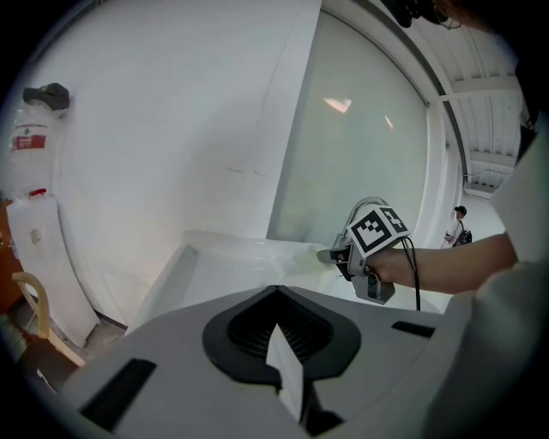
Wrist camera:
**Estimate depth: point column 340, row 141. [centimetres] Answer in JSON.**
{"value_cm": 51.8}

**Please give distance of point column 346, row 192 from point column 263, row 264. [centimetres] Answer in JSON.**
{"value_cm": 53.3}

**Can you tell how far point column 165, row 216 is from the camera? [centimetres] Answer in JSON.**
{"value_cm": 32.5}

